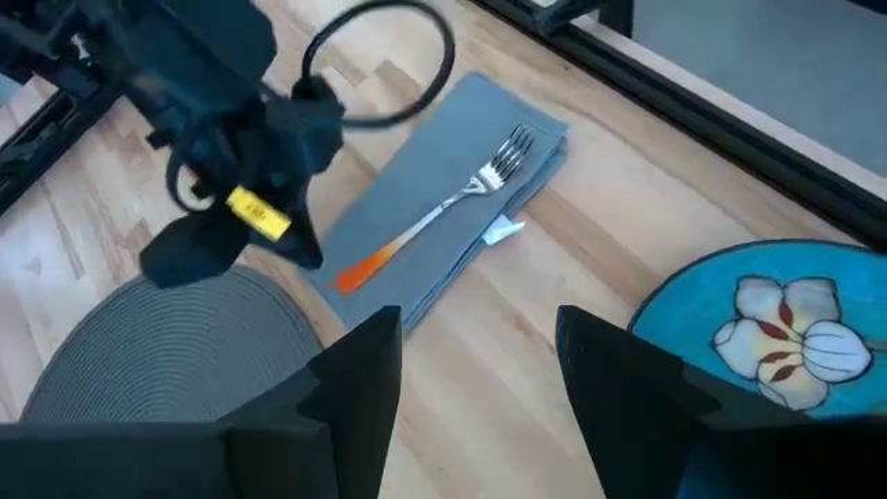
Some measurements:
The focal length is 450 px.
How far forward, along the gripper's axis, is the teal floral plate located at (x=776, y=322) from the tips of the jaws in m? -> 0.147
how far till the fingertips are even with the grey rectangular cloth napkin located at (x=446, y=208)
(Unit: m) -> 0.267
Left or right of the claw is the teal floral plate located at (x=776, y=322)? -> right
gripper axis vs the grey rectangular cloth napkin located at (x=446, y=208): inside 0.02 m? -> nope
